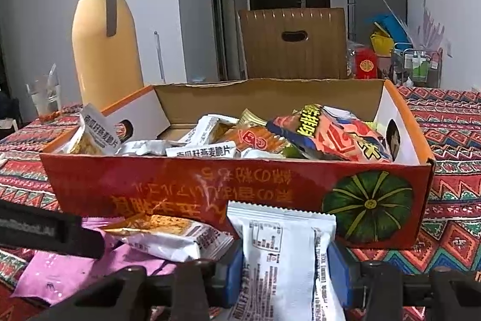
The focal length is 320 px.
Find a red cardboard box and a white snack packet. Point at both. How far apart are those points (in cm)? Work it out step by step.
Red cardboard box: pixel (376, 202), depth: about 19.3 cm
White snack packet: pixel (231, 148), depth: about 28.8 cm
Difference across the image: about 11.4 cm
Depth difference = 28.8 - 19.3 = 9.5 cm
Total distance = sqrt(difference across the image^2 + depth difference^2) = sqrt(11.4^2 + 9.5^2) = 14.8 cm
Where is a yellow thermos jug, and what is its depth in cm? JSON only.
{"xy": [105, 42], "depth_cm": 48.2}
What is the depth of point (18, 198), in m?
0.29
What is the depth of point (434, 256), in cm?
20.2
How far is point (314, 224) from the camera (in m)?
0.15
